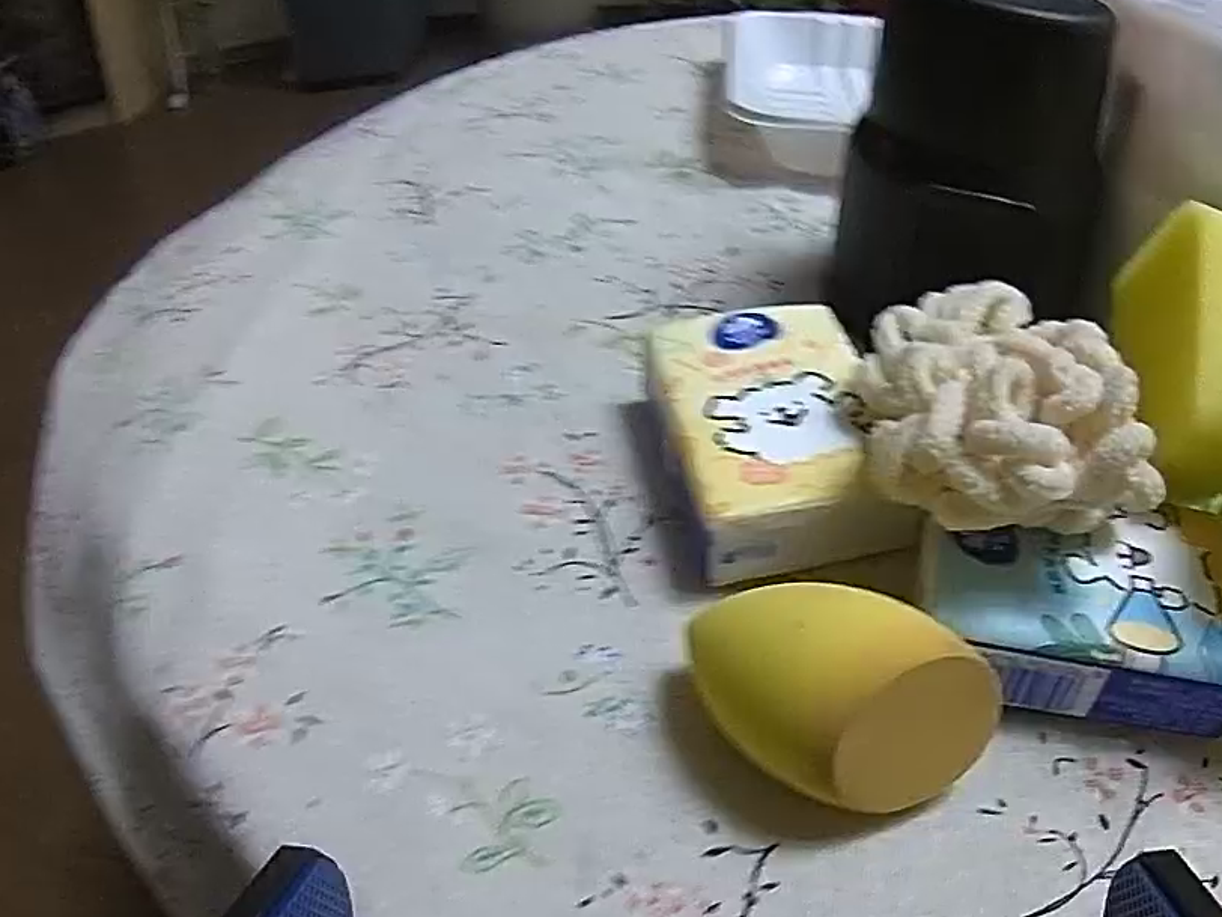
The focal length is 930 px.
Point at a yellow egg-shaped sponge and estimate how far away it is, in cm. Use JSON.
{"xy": [854, 697], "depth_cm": 15.1}
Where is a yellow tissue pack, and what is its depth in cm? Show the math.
Pixel: (745, 392)
Edge pixels: (675, 468), (850, 415)
Size in the image = sqrt((850 - 675)**2 + (468 - 415)**2) = 183 px
Physical size ~ 4.3 cm
Depth = focal length * physical size / size in the image = 930 * 4.3 / 183 = 21.9 cm
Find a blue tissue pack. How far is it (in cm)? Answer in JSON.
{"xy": [1129, 622], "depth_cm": 17.4}
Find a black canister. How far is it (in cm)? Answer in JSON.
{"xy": [971, 173], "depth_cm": 23.0}
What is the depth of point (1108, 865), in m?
0.17
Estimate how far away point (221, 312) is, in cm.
28.4
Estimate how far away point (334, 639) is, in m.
0.20
